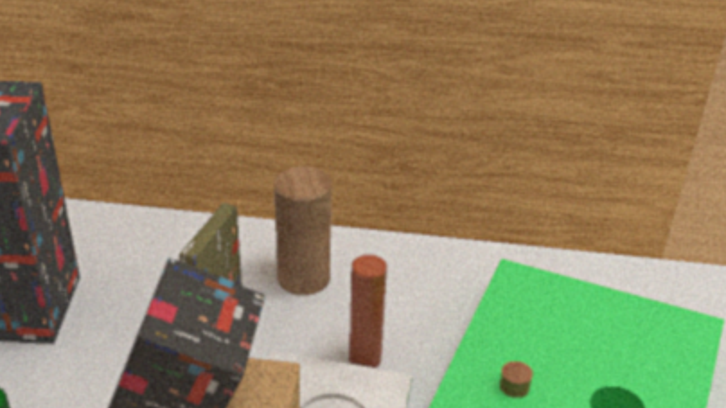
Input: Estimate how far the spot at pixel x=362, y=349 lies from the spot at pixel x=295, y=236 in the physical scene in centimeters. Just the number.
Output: 8
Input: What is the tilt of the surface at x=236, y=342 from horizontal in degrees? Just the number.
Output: 22
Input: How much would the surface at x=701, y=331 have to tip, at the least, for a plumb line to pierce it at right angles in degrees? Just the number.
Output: 0
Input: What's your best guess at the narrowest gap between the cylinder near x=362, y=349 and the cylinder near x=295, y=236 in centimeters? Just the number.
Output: 5
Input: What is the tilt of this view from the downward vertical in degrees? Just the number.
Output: 53
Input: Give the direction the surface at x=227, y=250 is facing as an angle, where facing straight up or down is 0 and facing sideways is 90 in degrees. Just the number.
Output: 90
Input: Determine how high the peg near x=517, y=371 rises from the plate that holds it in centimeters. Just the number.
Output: 1
